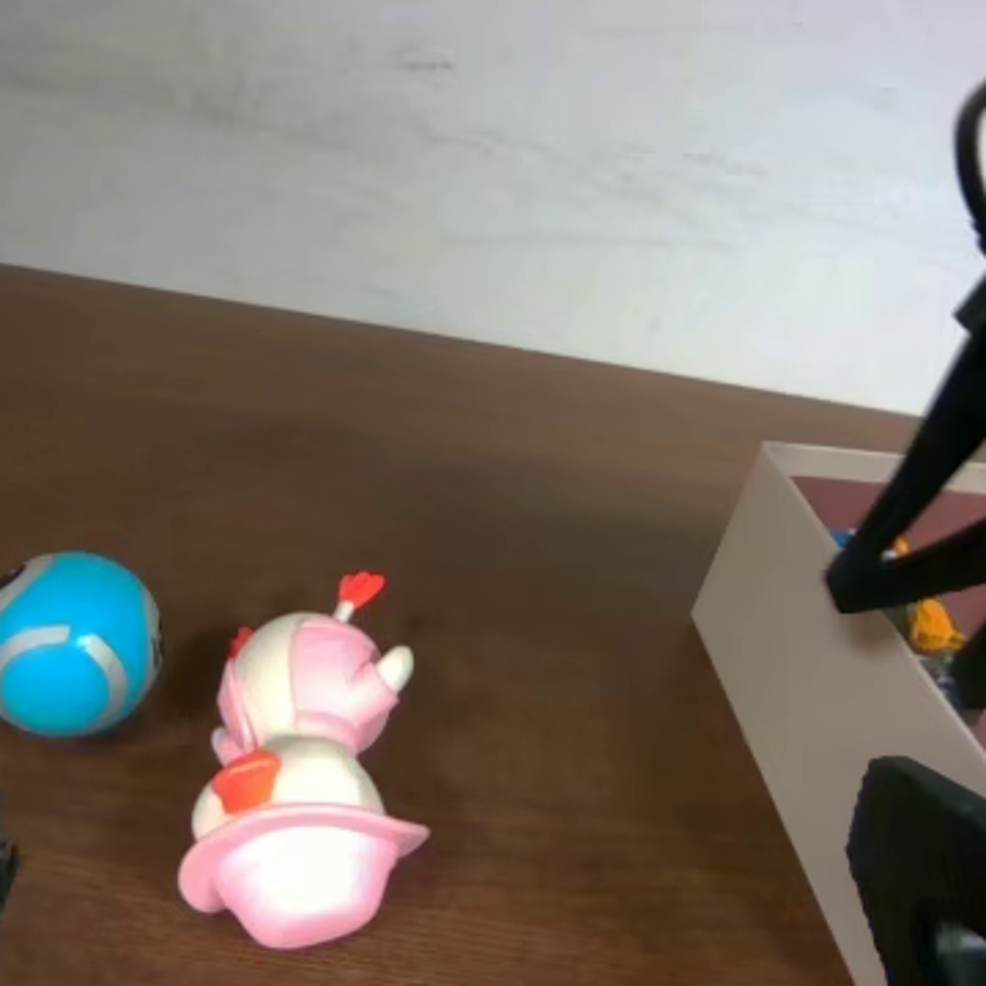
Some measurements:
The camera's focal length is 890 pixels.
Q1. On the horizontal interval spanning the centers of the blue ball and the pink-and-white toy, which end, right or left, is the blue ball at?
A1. Left

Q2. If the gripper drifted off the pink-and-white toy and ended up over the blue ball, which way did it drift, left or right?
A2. Left

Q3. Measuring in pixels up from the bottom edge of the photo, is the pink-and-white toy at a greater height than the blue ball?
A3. No

